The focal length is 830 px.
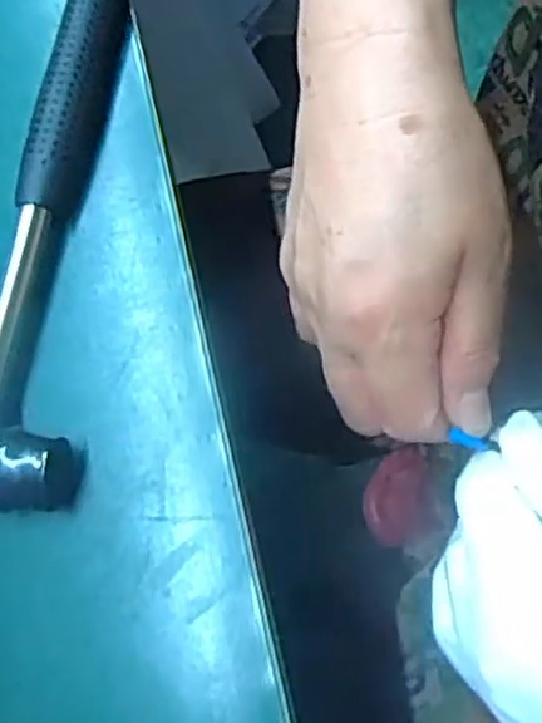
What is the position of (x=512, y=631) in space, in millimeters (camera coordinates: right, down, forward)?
(77, 85, 270)

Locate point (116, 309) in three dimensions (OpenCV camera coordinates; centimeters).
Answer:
(-6.0, -2.1, 32.6)

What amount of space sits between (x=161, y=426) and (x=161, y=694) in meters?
0.093

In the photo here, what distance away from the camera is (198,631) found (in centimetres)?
30.6

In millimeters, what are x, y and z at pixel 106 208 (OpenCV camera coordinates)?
(-67, -62, 335)

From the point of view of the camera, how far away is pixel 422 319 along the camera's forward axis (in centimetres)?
25.9

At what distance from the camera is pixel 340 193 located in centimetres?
26.4

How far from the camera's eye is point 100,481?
316mm

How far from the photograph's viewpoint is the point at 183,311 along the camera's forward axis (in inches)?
12.69

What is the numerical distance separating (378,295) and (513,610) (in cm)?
11.1

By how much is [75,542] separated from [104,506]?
16 mm

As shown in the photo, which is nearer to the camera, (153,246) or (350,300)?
(350,300)

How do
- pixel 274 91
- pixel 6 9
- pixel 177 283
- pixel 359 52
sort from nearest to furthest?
1. pixel 359 52
2. pixel 177 283
3. pixel 6 9
4. pixel 274 91

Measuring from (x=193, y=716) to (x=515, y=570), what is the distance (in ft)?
0.405

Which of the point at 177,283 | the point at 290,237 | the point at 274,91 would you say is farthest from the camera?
the point at 274,91

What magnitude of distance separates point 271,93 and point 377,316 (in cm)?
68.0

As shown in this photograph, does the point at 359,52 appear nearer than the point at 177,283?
Yes

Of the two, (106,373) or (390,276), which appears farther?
(106,373)

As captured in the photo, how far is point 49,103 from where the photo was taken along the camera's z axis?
32.6cm

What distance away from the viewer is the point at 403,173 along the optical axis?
0.250 m

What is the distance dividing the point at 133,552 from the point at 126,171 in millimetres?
150

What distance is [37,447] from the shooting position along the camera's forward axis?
0.971 feet

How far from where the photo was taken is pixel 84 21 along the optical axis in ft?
1.103
